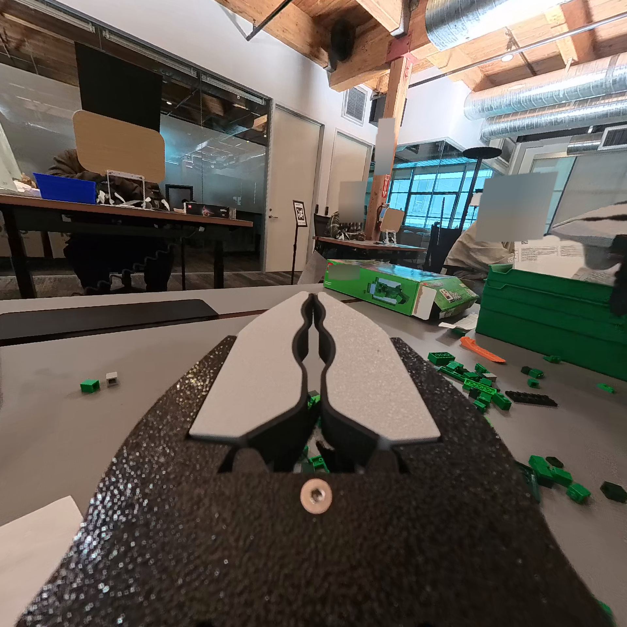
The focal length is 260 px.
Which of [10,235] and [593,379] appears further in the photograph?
[10,235]

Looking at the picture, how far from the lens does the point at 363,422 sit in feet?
0.219

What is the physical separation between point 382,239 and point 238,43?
9.858ft

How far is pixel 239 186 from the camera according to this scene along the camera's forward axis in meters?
3.770

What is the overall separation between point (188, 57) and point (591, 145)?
255.69 inches

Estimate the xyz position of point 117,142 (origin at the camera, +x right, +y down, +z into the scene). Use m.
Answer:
(-0.898, -0.783, 1.203)

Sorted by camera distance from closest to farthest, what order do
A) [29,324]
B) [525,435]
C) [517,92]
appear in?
[525,435] < [29,324] < [517,92]

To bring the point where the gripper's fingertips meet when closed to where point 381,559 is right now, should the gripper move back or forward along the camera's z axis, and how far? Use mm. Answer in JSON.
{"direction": "back", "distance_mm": 102}

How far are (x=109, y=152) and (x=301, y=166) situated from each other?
140.26 inches

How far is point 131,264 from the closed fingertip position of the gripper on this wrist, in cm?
159.8

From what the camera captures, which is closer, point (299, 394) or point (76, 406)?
point (299, 394)

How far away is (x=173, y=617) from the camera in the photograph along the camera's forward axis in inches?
1.45

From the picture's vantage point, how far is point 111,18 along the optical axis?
2.500 meters

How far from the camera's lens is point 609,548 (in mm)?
156

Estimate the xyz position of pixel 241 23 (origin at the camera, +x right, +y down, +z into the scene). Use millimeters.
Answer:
(-857, -3449, 3130)

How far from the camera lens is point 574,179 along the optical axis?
4990mm

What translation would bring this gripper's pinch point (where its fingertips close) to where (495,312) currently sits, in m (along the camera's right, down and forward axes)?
(0.328, 0.008, 0.332)

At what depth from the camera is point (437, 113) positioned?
13.880 ft

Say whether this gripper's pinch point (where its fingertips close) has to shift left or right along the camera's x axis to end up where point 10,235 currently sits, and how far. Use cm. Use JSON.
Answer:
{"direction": "left", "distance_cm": 150.9}

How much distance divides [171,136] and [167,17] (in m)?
1.055

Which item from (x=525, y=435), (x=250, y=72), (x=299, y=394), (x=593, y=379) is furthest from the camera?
(x=250, y=72)

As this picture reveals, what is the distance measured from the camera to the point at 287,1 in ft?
8.504

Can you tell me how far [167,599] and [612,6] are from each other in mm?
5337

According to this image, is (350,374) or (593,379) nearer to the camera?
(350,374)

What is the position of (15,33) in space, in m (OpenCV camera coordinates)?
(-2.567, -2.407, 2.263)

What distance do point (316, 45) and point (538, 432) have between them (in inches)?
202.79

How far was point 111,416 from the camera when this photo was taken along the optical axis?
0.205 m
